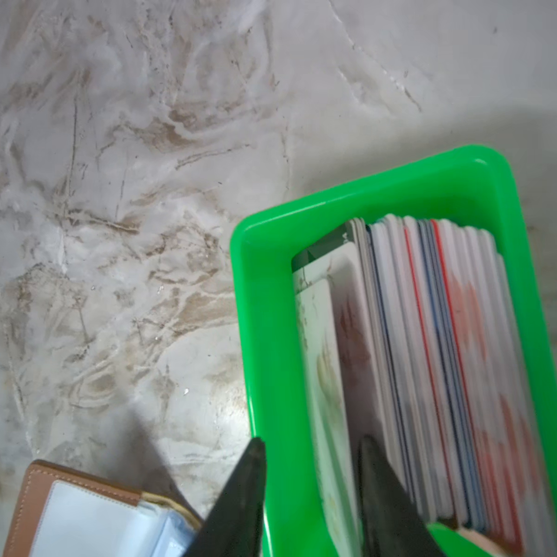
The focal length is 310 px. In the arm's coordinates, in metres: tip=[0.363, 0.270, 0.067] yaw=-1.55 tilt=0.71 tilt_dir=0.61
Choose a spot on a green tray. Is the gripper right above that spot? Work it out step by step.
Green tray: at (456, 186)
Going straight down, the gripper lands at: (326, 438)
Error right in the image ≈ 0.045 m
Error up in the image ≈ 0.075 m
Image right, in the arm's axes = (cos(yaw), sin(yaw)) = (cos(-1.55), sin(-1.55)) = (0.021, -1.000)
Image up, in the arm's axes = (-sin(yaw), cos(yaw)) = (1.000, 0.021)
Move = error right * image right + error up * image up = 0.045 * (0.021, -1.000) + 0.075 * (1.000, 0.021) = (0.076, -0.043) m
Goal = tip + move = (0.363, 0.270) + (0.076, -0.043) = (0.439, 0.227) m
Length of the move = sqrt(0.076^2 + (-0.043)^2) = 0.087 m
Lined up (within 0.02 m)? 0.087 >= 0.02, so no
